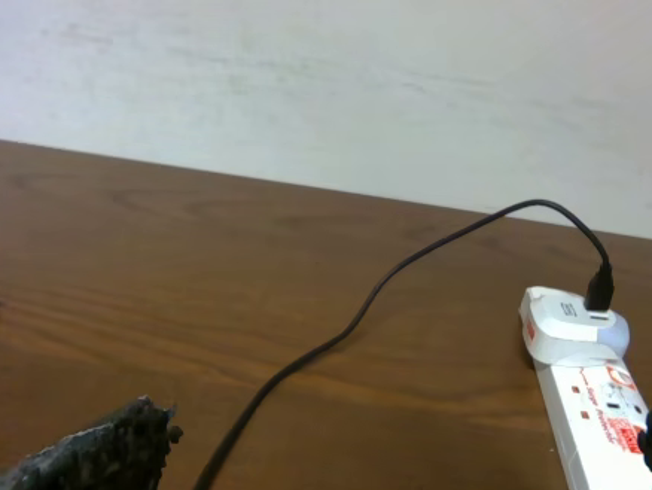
* **side shift to align with the white adapter near (x=575, y=337) (cm):** right 12.3
* **the white adapter near (x=575, y=337) forward offset from fingertips along the tool axis (cm):** 21.1
